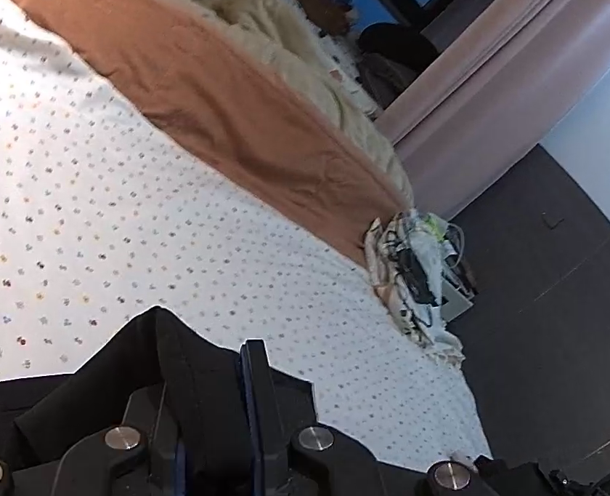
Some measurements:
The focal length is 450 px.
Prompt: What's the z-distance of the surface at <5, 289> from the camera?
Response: About 29.8 centimetres

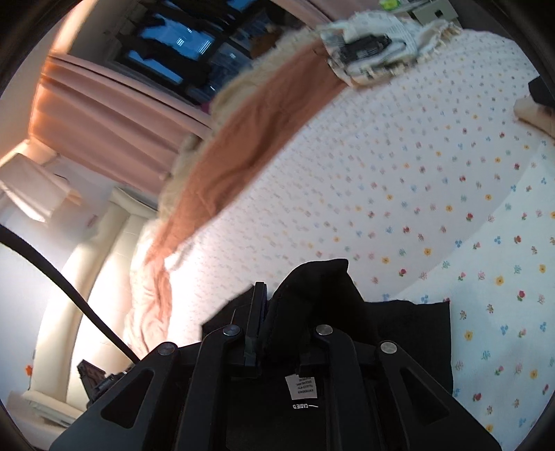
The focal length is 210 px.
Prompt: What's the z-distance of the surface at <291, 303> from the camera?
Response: About 9.1 centimetres

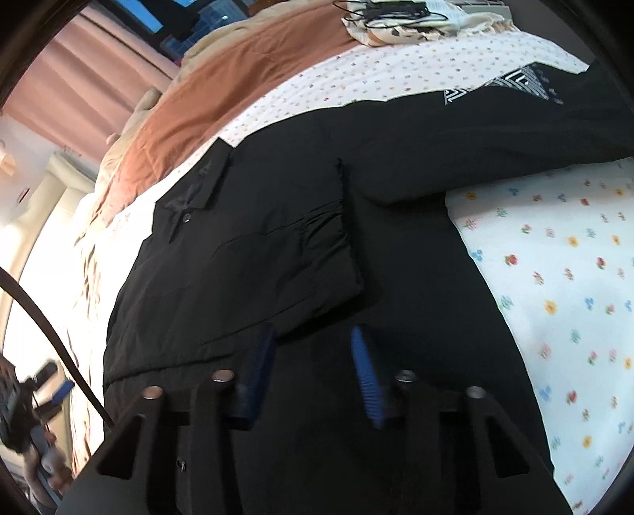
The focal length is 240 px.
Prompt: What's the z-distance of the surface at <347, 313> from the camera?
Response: About 13.7 centimetres

